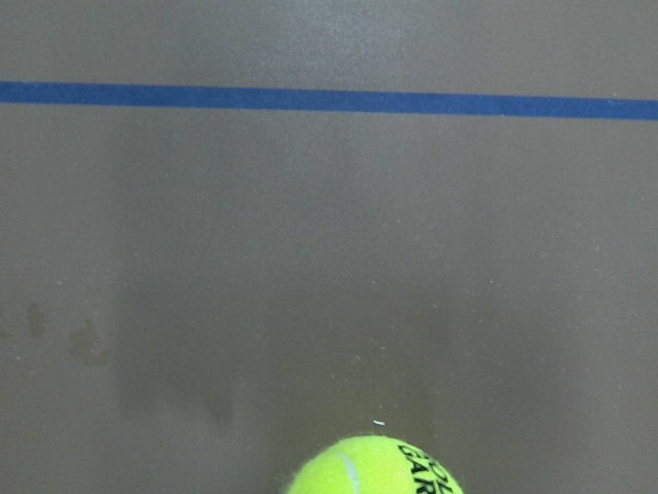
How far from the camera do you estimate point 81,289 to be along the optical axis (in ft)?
0.643

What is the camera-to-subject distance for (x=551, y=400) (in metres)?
0.204

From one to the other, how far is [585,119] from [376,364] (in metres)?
0.148

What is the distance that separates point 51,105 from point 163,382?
0.419 ft

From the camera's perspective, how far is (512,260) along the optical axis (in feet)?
0.689

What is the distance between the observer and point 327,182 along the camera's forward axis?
0.683 ft

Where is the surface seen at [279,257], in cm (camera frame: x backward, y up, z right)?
(-20.3, -0.5, -2.1)

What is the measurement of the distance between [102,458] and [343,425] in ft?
0.320

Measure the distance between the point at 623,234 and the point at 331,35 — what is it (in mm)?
161

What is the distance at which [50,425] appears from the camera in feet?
0.620

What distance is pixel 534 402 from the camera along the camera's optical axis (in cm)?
20.4

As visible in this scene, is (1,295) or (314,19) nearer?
(1,295)

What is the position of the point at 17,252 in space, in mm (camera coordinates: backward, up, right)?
(-196, -3, -129)

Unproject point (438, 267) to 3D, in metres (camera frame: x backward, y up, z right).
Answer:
(-0.207, -0.010, 0.048)

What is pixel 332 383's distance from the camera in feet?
0.650

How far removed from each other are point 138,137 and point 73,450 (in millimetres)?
131

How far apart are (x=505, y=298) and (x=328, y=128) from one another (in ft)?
0.355

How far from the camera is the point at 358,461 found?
141 mm

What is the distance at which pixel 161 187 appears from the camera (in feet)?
0.666
